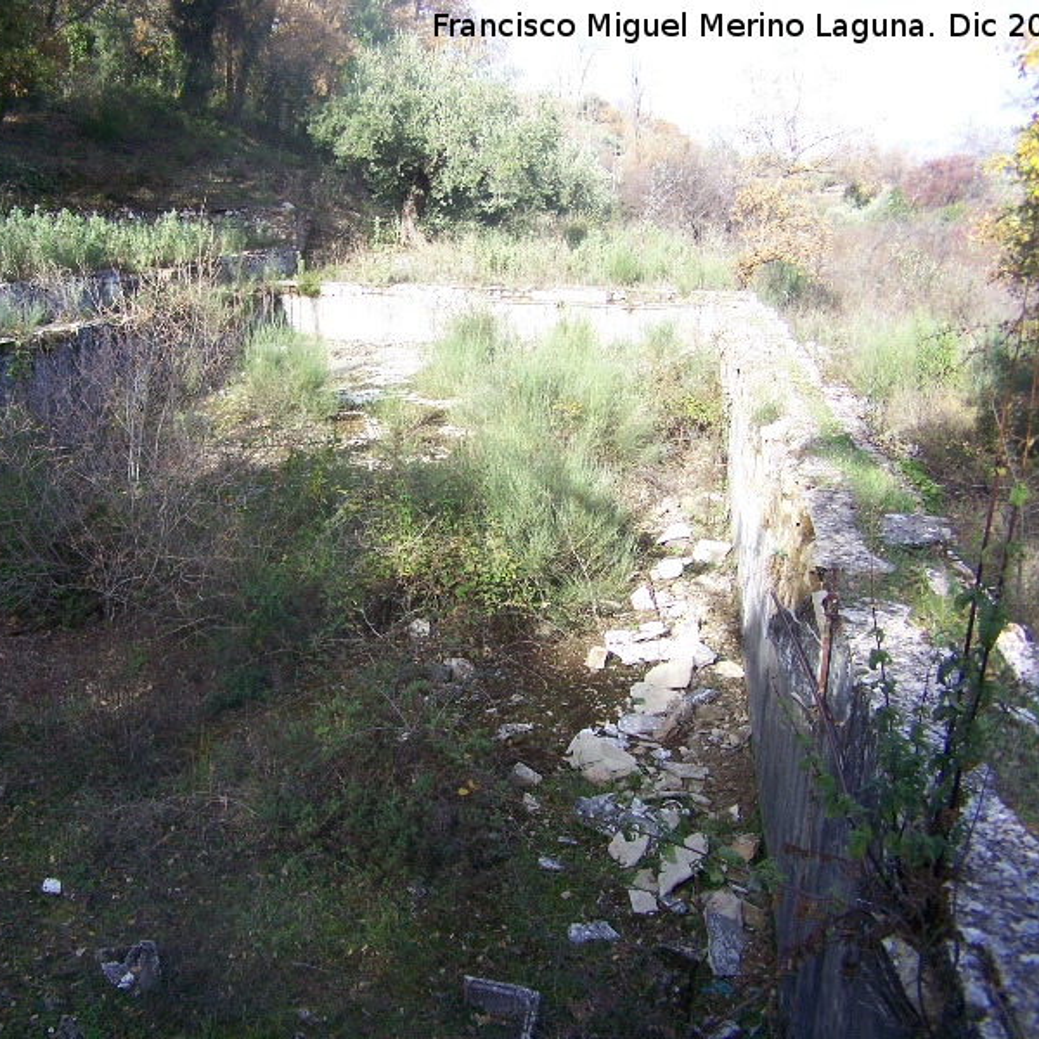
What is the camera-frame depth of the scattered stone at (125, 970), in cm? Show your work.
Edges: (99, 966), (160, 966)
Actual size across the line of sight ≈ 19.7 cm
Size in pixels = 160 - 99 = 61 px
Focal length ≈ 960 px
Depth = focal length * actual size / size in pixels = 960 * 19.7 / 61 = 310.0 cm
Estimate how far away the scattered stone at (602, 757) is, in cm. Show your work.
Edges: (575, 735), (624, 778)
Actual size across the line of sight ≈ 28.5 cm
Size in pixels = sqrt((624 - 575)^2 + (778 - 735)^2) = 65 px
Depth = focal length * actual size / size in pixels = 960 * 28.5 / 65 = 420.9 cm
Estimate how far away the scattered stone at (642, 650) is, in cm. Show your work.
Edges: (608, 649), (671, 643)
Actual size across the line of sight ≈ 33.0 cm
Size in pixels = sqrt((671 - 608)^2 + (649 - 643)^2) = 63 px
Depth = focal length * actual size / size in pixels = 960 * 33.0 / 63 = 502.9 cm
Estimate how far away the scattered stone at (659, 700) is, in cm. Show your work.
Edges: (630, 689), (681, 699)
Actual size across the line of sight ≈ 25.2 cm
Size in pixels = sqrt((681 - 630)^2 + (699 - 689)^2) = 52 px
Depth = focal length * actual size / size in pixels = 960 * 25.2 / 52 = 465.2 cm
